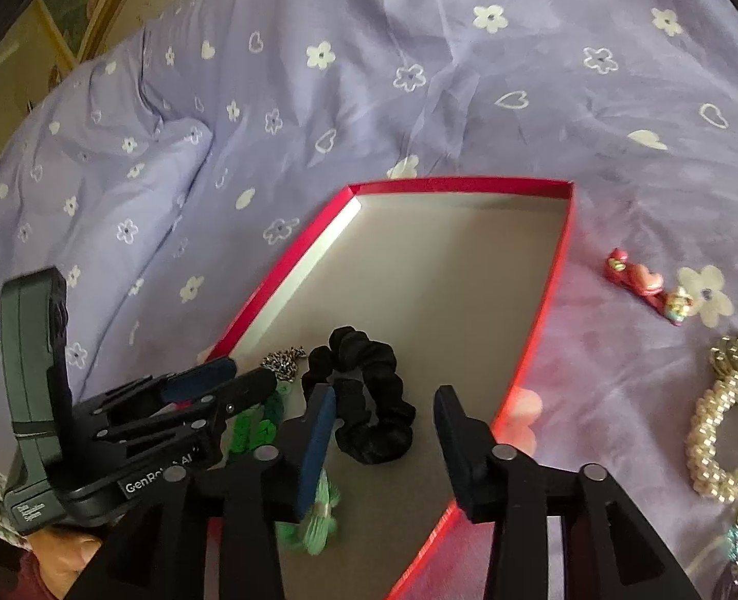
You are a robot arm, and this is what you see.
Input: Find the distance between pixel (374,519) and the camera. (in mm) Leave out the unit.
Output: 125
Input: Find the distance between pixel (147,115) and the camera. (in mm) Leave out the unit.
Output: 559
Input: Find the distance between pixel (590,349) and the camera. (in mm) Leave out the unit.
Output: 128
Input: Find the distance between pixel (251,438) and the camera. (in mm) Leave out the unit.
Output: 177
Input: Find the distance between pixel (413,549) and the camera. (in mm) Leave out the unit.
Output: 107
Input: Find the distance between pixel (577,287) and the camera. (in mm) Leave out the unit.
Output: 149
